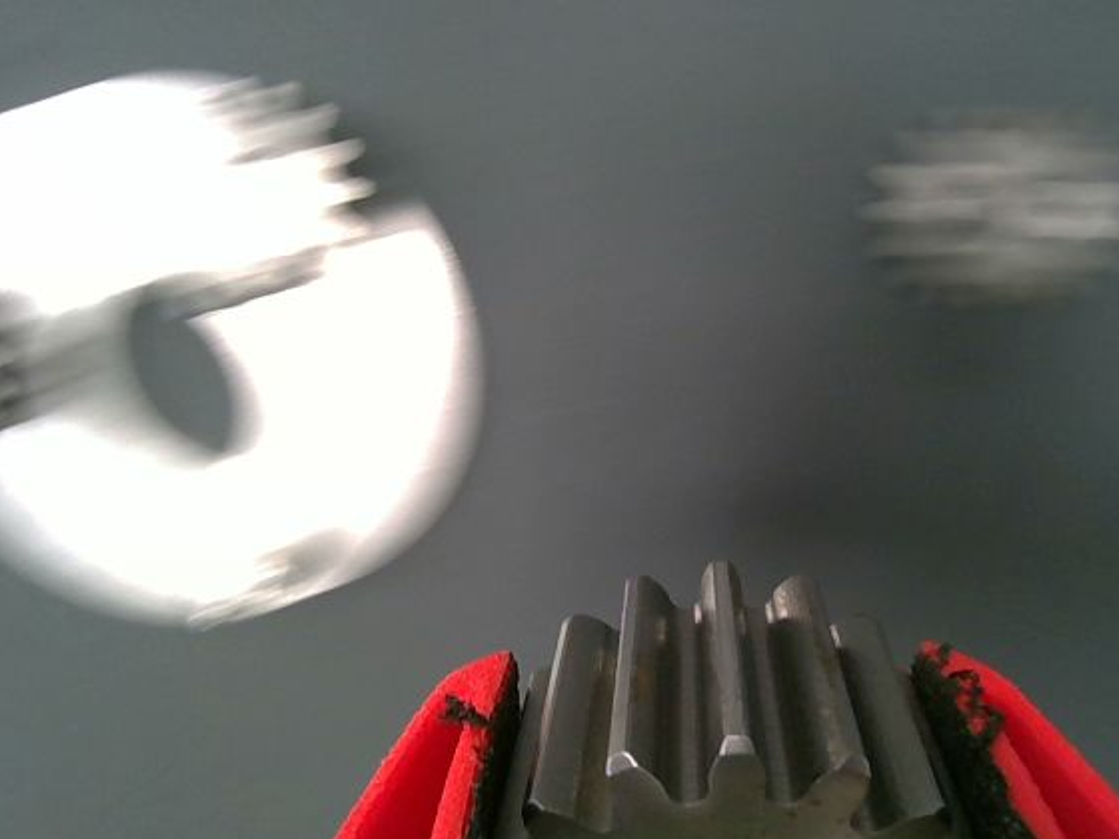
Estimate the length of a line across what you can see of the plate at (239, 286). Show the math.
Physical span ≈ 14.8 cm
Edge pixels: (239, 78), (239, 620)
Span in the image = 620 - 78 = 542 px
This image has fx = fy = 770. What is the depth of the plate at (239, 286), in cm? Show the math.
Distance = focal length * physical span / span in the image = 770 * 14.8 / 542 = 21.0 cm
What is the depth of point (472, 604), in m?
0.23
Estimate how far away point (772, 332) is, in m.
0.20
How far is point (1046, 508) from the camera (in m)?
0.21
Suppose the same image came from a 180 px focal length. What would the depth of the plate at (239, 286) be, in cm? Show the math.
Distance = focal length * physical span / span in the image = 180 * 14.8 / 542 = 4.9 cm
